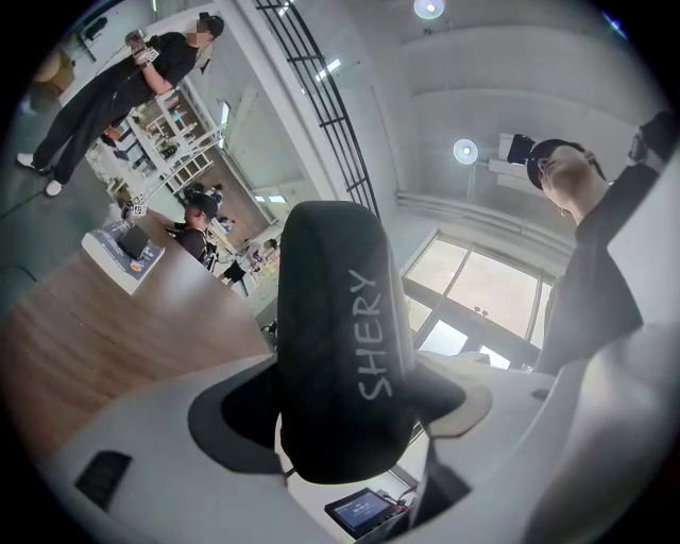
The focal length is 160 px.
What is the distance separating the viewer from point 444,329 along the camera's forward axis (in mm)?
2304

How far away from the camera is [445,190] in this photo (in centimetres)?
362.7

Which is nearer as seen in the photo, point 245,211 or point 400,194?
point 400,194

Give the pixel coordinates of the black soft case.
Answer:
[346,341]

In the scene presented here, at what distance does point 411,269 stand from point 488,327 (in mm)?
1865

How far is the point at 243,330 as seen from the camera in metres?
0.653

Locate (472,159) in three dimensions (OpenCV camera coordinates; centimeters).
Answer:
(253.9, -220.6, 222.3)

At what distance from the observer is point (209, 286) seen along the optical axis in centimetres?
66.4

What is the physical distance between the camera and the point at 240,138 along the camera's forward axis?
11.261ft

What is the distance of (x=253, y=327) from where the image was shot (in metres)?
0.781

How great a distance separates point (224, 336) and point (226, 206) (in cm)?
723.1

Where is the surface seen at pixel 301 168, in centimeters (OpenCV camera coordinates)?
(-67.1, -169.5, 229.4)

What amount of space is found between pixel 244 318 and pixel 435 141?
492.0 centimetres

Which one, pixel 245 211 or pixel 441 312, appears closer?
pixel 441 312

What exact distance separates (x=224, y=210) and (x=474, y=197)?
8393 mm

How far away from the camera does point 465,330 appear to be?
6.968ft

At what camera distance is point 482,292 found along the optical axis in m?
2.439
